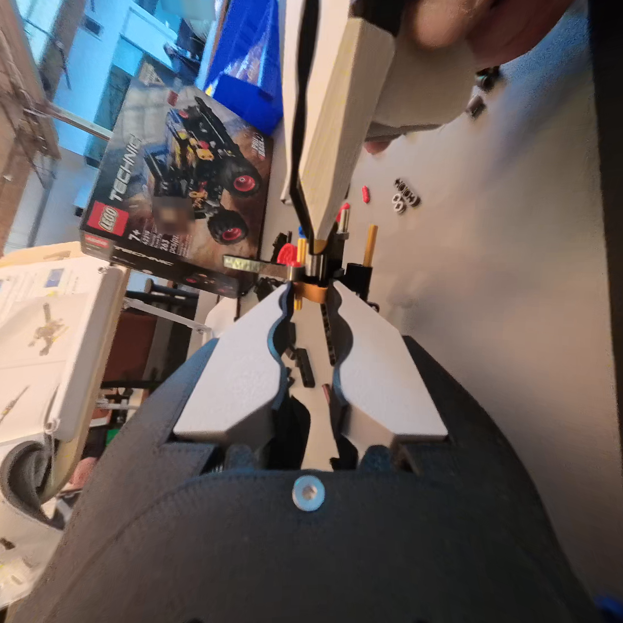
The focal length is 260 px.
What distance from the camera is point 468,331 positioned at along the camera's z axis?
5.36 inches

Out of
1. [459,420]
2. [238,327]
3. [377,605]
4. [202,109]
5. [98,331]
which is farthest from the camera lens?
[202,109]

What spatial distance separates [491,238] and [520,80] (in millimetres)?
88

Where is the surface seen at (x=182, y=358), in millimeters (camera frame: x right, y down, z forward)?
(-692, 253, 1399)

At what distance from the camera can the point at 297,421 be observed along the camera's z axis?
0.198 meters

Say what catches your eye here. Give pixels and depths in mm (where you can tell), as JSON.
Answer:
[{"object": "small assembly", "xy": [311, 290], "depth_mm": 133}, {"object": "printed set box", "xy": [178, 189]}]

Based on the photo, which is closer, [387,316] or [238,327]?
[238,327]

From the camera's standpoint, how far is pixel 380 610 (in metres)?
0.037

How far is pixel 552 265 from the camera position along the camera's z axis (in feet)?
0.375

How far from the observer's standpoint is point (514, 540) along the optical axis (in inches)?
1.81

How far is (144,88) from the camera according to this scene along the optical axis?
323 millimetres

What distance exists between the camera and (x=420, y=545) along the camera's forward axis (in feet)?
0.140

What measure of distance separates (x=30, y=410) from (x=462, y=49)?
1.455ft

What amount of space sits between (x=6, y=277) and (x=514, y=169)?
1.981ft

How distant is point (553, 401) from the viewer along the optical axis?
4.15 inches

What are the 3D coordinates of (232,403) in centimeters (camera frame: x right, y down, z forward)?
(-2.1, 2.5, 7.0)

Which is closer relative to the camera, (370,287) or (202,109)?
(370,287)

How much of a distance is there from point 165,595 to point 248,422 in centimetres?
3.1
